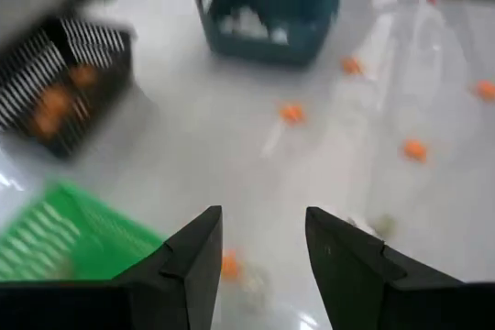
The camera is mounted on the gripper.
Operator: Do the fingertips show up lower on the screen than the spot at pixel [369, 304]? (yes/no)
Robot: no
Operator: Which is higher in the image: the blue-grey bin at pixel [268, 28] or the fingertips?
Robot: the blue-grey bin at pixel [268, 28]
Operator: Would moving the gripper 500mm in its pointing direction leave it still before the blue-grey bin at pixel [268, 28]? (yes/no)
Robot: no
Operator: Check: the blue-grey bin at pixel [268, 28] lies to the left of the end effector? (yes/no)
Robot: no
